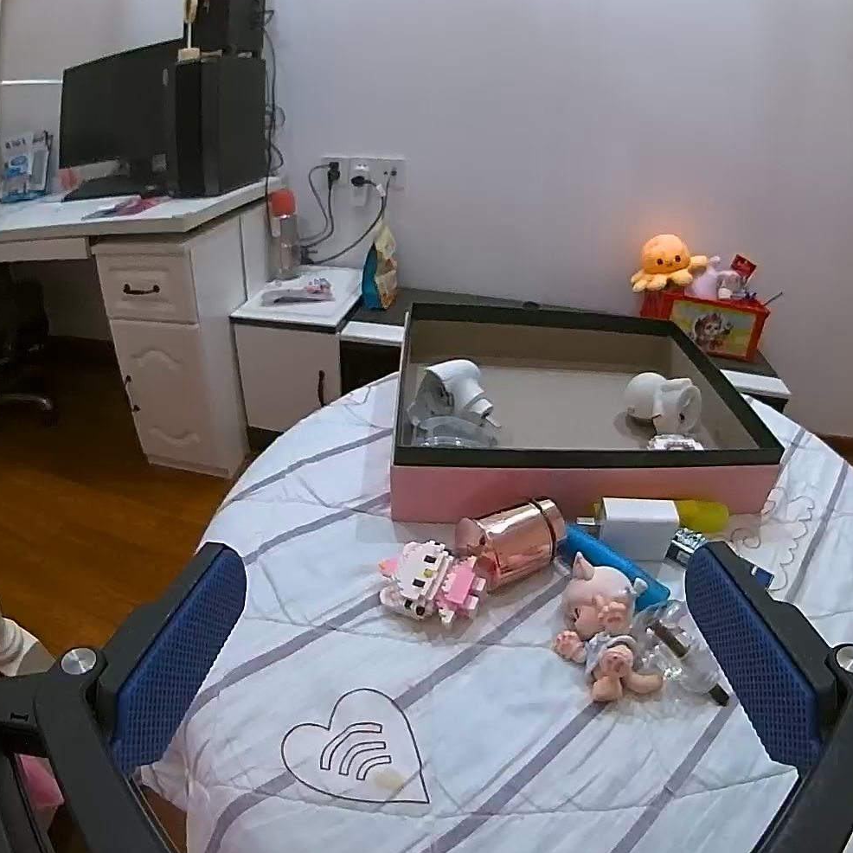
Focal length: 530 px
**What distance separates the rose-gold cylinder at (x=514, y=543) from the camera?
(A) 0.188 meters
(B) 0.430 meters
(C) 0.284 meters
(D) 0.124 meters**
(C) 0.284 meters

**Give an estimate of the distance between the small doll at (x=600, y=599) and the rose-gold cylinder at (x=514, y=543).
(A) 0.026 meters
(B) 0.057 meters**
(B) 0.057 meters

**What's the range from the camera to the small doll at (x=600, y=599)?
(A) 0.367 meters
(B) 0.529 meters
(C) 0.255 meters
(D) 0.762 meters**
(C) 0.255 meters

